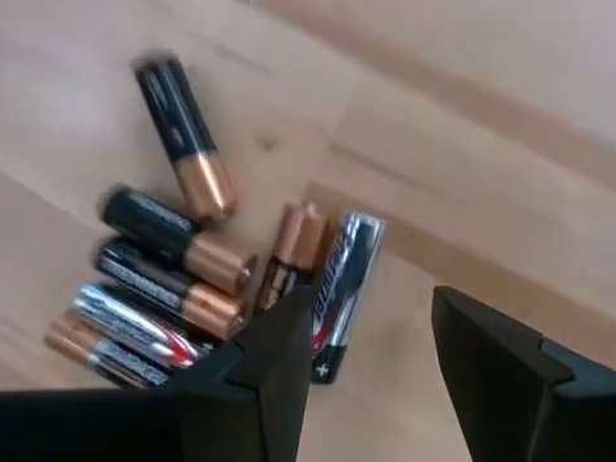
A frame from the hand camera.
Question: Which of the spot at x=137, y=64 and the silver battery @ x=342, y=289 is at the front, depth-wise? Use a full sentence.
Answer: From the camera's viewpoint, the closer of the spot at x=137, y=64 and the silver battery @ x=342, y=289 is the silver battery @ x=342, y=289.

Question: Which of the spot at x=195, y=72 and the spot at x=583, y=49 is at the front, depth-wise? Use a full sentence.
Answer: From the camera's viewpoint, the closer of the spot at x=195, y=72 and the spot at x=583, y=49 is the spot at x=583, y=49.

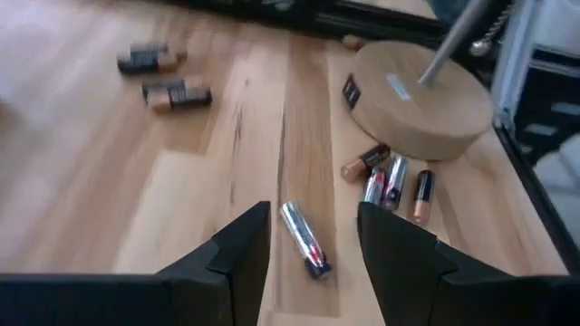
Question: Which of the spot at x=514, y=27 and the spot at x=142, y=81 is at the front, depth-wise? Use a full sentence.
Answer: From the camera's viewpoint, the closer of the spot at x=514, y=27 and the spot at x=142, y=81 is the spot at x=142, y=81.

Question: Which of the spot at x=51, y=252 and the spot at x=161, y=148 is at the front, depth-wise? Use a full sentence.
Answer: From the camera's viewpoint, the closer of the spot at x=51, y=252 and the spot at x=161, y=148 is the spot at x=51, y=252.

